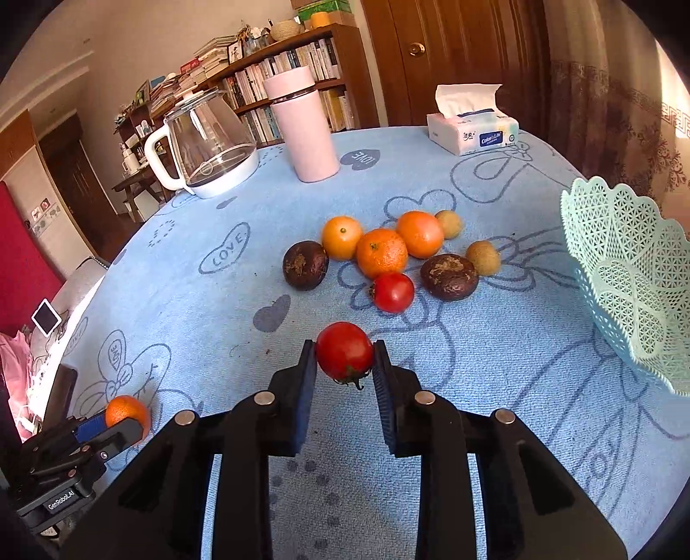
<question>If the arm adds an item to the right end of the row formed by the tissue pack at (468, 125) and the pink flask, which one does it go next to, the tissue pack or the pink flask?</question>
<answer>the tissue pack</answer>
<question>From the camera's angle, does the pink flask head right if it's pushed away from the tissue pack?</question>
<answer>no</answer>
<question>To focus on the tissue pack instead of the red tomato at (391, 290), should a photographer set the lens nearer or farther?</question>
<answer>farther</answer>
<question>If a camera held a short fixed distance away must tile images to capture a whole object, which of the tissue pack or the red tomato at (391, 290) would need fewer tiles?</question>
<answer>the red tomato</answer>
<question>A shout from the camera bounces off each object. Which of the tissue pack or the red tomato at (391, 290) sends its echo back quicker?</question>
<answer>the red tomato</answer>
